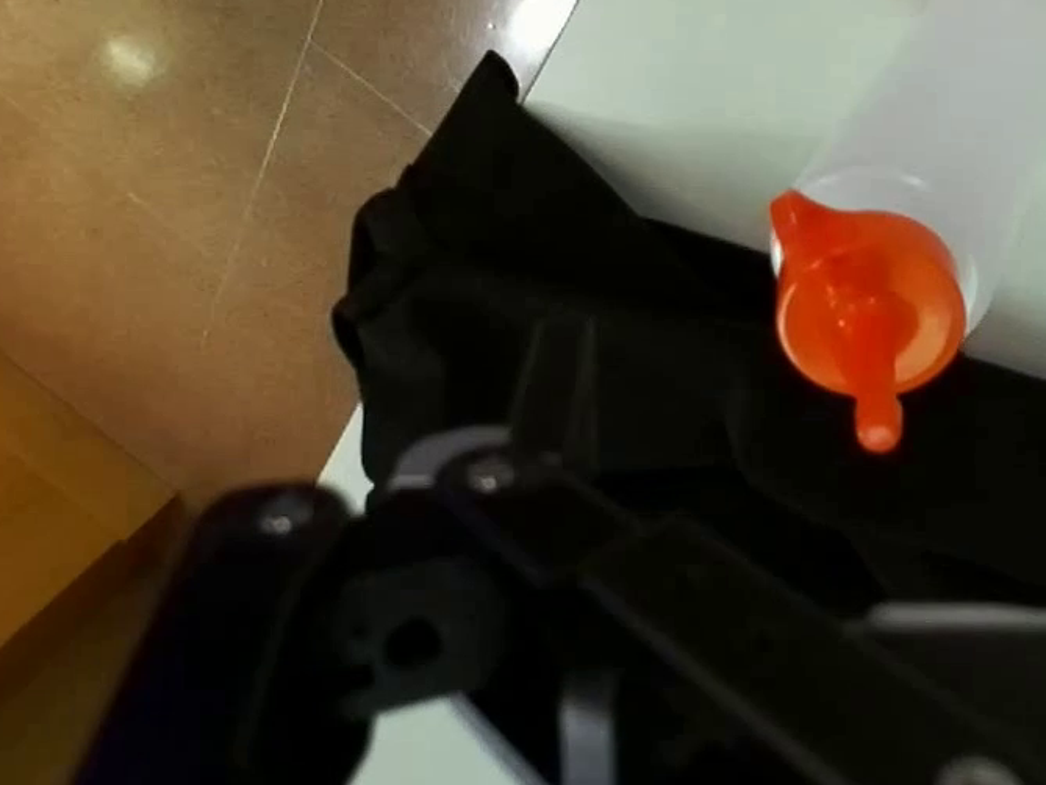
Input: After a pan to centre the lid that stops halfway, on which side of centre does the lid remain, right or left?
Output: right
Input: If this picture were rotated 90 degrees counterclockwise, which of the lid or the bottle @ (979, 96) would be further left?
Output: the bottle
